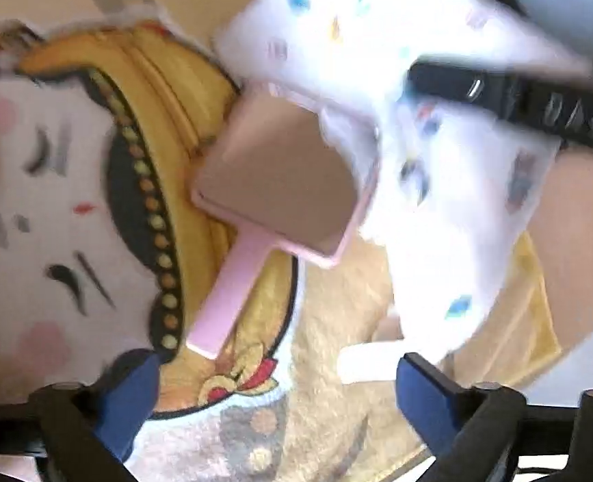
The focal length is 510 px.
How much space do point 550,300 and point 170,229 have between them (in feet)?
0.798

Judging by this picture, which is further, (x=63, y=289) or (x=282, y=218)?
(x=282, y=218)

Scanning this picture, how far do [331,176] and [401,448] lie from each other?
0.138 m

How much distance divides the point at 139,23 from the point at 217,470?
8.48 inches

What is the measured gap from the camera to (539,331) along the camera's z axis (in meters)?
0.295

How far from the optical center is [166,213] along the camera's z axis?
215 mm

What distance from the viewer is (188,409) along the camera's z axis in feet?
0.652

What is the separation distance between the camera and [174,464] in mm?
190

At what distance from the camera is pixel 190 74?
240 mm

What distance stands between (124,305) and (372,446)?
0.131 meters

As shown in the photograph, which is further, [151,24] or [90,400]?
[151,24]

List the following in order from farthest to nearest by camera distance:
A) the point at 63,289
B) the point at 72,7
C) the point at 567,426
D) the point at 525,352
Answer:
the point at 525,352, the point at 72,7, the point at 63,289, the point at 567,426

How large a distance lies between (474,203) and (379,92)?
0.246ft

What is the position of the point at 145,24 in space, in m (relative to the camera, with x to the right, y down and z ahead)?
(-0.076, -0.110, 0.237)

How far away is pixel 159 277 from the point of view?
8.13 inches

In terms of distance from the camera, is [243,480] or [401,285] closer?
[243,480]

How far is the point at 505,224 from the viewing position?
0.760 feet

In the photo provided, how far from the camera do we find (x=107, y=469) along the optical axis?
0.069 meters

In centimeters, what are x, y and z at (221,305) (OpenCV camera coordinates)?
(-3.2, 2.7, 21.4)

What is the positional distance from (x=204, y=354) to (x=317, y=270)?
67 millimetres

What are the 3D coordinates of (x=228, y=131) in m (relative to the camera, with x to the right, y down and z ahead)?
(-0.032, -0.051, 0.235)

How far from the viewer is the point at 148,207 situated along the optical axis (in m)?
0.212

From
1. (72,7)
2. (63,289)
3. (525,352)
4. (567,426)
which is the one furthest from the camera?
(525,352)
